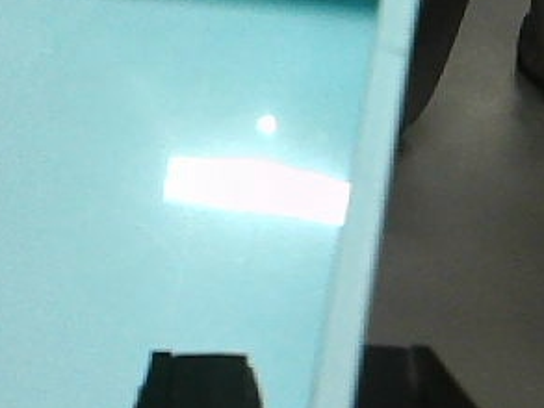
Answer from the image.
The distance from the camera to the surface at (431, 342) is 51.4 inches.
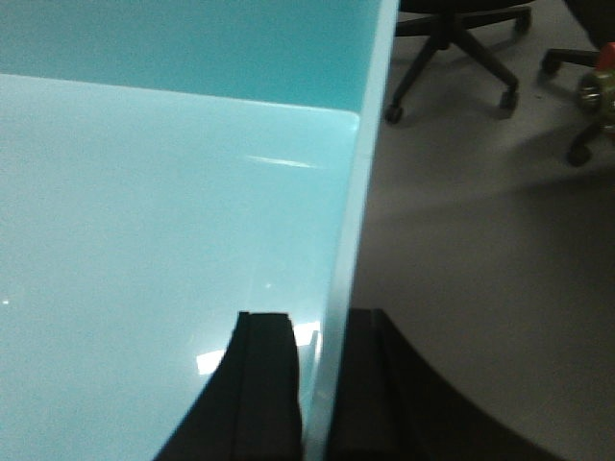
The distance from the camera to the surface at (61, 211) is 8.2 inches.
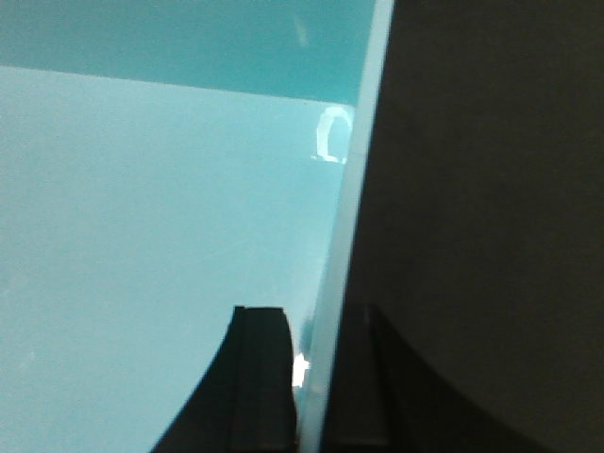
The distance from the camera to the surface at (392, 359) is 3.5 inches.
